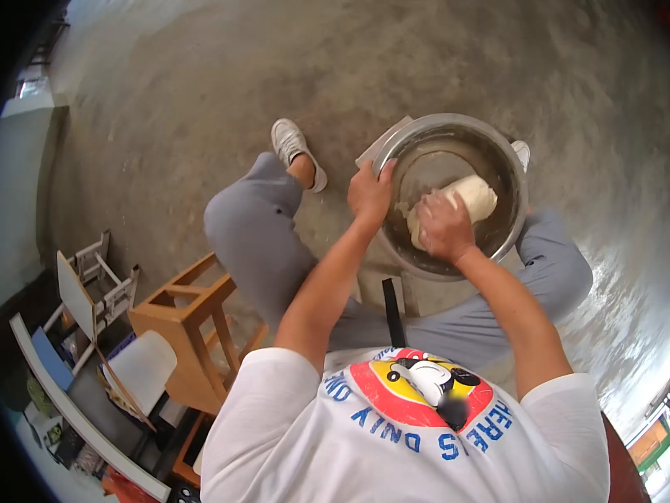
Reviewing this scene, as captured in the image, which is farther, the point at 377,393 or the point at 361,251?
the point at 361,251

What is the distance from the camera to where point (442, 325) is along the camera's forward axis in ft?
1.40

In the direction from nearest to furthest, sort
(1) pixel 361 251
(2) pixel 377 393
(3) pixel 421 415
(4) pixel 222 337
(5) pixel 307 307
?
(3) pixel 421 415
(2) pixel 377 393
(5) pixel 307 307
(1) pixel 361 251
(4) pixel 222 337

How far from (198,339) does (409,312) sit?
1.725 ft

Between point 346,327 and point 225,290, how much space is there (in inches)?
13.41

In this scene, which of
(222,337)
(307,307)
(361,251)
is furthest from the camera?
(222,337)

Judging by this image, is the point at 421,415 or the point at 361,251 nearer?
the point at 421,415

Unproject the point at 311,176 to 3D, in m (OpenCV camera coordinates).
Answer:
(-0.064, -0.193, 0.645)

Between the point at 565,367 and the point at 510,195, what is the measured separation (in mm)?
409

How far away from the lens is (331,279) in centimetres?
36.8

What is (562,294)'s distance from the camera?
289 millimetres

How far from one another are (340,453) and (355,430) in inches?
0.96

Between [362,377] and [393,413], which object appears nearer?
[393,413]

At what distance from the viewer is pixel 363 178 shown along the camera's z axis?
434 millimetres

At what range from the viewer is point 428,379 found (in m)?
0.24

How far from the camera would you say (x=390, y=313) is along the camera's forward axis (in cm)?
46.9

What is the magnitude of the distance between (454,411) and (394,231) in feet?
1.35

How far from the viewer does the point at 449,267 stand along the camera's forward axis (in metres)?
0.50

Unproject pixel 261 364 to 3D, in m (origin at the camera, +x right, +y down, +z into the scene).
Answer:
(-0.079, 0.114, 0.240)

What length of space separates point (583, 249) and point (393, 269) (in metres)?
0.83

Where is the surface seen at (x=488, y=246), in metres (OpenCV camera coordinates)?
(0.339, -0.013, 0.498)

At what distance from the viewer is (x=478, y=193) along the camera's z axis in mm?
418

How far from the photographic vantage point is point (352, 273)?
1.284ft
